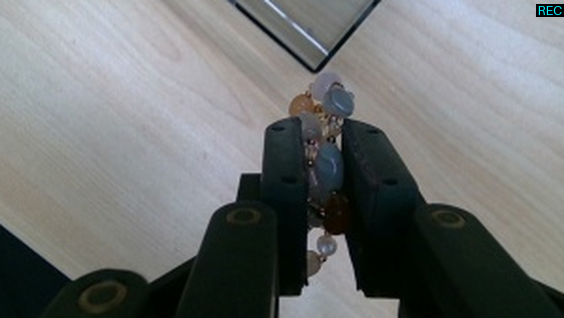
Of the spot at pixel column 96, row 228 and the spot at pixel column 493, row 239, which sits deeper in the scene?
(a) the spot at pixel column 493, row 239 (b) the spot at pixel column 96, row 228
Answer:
b
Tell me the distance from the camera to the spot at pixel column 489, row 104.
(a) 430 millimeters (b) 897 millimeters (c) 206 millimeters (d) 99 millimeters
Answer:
c
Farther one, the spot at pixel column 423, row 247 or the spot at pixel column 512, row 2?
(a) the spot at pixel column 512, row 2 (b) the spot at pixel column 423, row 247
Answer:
a
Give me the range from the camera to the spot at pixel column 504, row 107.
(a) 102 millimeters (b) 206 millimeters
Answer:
b
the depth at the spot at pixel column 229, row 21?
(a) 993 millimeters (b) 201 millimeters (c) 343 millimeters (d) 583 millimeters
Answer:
b
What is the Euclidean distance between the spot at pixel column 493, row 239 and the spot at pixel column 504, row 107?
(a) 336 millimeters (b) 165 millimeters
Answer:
b
